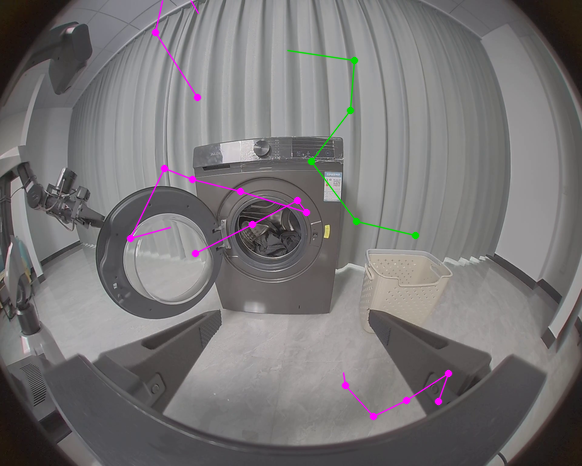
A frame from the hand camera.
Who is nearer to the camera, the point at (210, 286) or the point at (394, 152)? The point at (210, 286).
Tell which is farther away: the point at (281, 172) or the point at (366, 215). The point at (366, 215).
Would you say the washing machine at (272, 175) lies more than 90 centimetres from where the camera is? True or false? False.
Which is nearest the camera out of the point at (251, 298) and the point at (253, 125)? The point at (251, 298).
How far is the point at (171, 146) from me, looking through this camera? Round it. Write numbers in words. Ninety-nine centimetres.
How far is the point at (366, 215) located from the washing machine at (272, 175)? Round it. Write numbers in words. Eighty-four centimetres.
